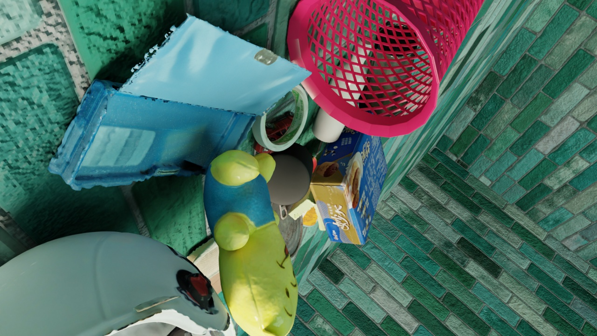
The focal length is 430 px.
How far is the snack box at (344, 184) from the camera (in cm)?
79.4
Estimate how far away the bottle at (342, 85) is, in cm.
68.7
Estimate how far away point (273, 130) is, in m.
0.606
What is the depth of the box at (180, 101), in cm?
41.1
